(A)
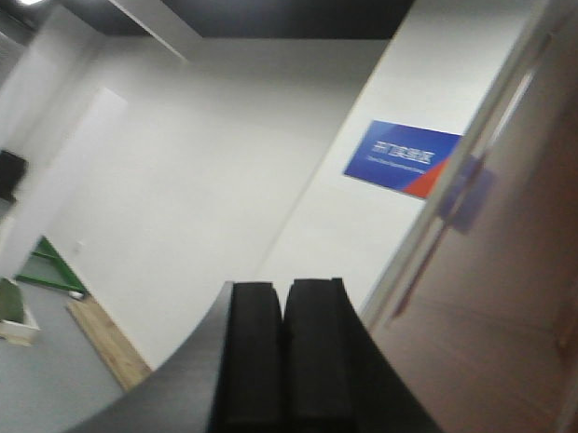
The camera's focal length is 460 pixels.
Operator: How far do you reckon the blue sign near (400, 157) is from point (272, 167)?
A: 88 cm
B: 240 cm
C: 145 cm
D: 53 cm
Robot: C: 145 cm
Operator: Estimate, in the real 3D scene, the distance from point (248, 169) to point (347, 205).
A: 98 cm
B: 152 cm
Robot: B: 152 cm
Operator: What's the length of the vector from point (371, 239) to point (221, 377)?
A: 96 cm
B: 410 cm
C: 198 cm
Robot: C: 198 cm
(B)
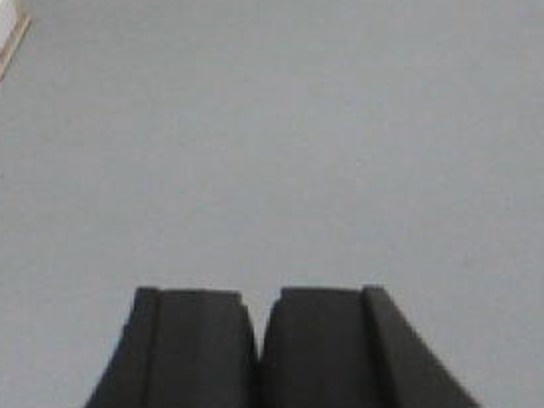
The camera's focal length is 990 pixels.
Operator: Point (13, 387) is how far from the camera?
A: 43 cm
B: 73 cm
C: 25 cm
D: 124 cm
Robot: D: 124 cm
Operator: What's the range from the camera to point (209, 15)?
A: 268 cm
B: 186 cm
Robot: B: 186 cm
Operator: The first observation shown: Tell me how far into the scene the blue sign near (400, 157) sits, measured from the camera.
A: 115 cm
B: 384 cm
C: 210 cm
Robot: C: 210 cm
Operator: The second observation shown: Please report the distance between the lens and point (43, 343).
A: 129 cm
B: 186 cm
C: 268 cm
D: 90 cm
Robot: A: 129 cm
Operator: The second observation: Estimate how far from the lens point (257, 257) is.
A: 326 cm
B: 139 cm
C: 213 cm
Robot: B: 139 cm
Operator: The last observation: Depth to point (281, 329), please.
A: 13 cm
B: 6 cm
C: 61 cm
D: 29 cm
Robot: A: 13 cm
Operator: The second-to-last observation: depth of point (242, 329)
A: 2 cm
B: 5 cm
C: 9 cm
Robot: C: 9 cm
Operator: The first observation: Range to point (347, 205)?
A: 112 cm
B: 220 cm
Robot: B: 220 cm
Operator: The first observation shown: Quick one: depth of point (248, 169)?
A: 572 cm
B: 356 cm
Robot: B: 356 cm
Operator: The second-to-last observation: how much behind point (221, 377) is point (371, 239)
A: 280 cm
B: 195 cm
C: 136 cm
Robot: B: 195 cm
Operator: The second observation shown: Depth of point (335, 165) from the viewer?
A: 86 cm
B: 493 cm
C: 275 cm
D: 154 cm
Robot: D: 154 cm
